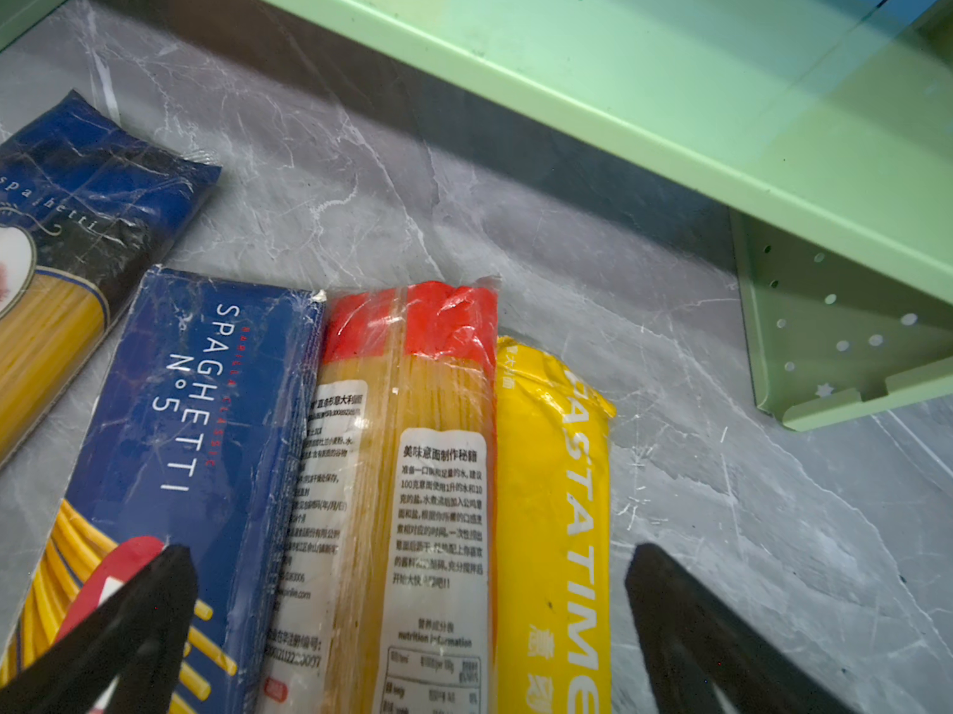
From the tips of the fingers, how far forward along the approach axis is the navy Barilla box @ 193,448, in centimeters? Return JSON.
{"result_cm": 5.0}
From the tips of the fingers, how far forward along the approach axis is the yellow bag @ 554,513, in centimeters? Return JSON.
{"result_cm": 5.8}
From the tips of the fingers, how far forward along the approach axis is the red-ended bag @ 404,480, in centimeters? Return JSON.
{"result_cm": 5.0}
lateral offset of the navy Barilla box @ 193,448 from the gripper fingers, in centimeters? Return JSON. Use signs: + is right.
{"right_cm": -7.4}
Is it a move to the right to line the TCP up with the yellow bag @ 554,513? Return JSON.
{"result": true}
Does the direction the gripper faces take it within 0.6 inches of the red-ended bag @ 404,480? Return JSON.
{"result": false}
